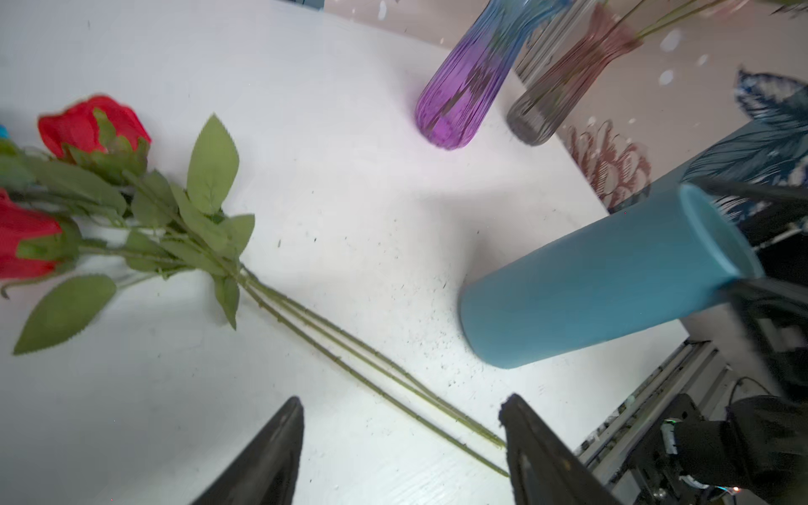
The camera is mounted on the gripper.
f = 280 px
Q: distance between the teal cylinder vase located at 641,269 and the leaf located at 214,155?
Approx. 31.5 centimetres
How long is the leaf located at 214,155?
Approx. 6.3 centimetres
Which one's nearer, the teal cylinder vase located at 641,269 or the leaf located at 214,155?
The teal cylinder vase
